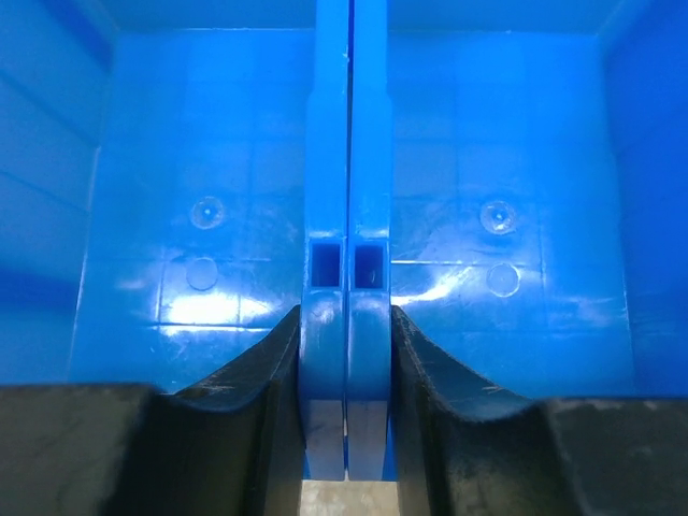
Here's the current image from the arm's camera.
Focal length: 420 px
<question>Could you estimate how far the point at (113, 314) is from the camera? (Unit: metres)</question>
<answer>Approximately 0.214 metres.</answer>
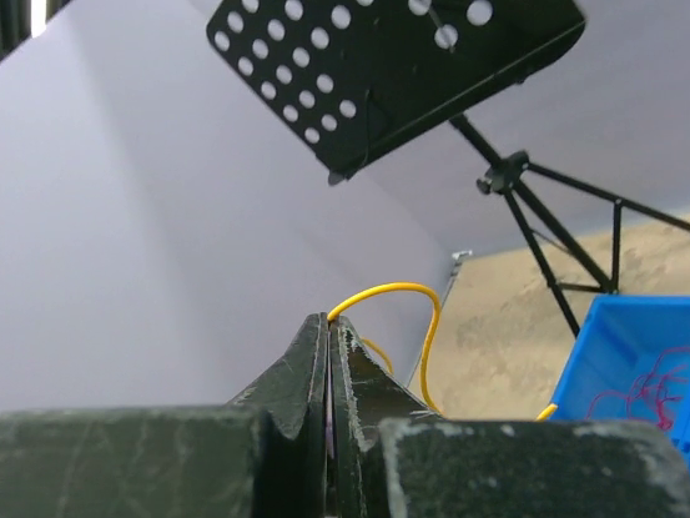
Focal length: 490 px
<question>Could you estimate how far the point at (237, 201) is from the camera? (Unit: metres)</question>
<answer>Approximately 0.937 metres.</answer>
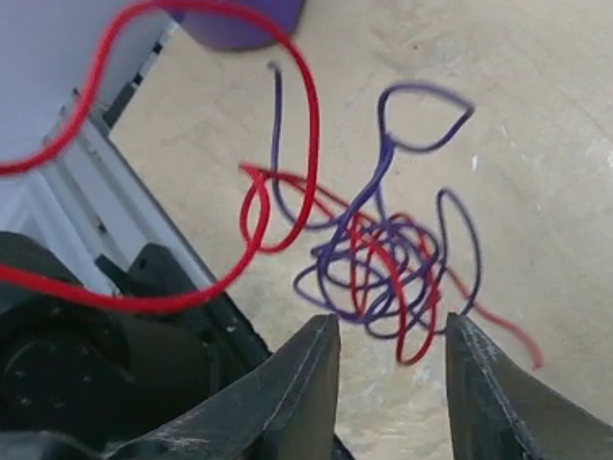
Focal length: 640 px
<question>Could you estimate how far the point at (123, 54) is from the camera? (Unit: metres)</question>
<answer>Approximately 0.548 metres.</answer>
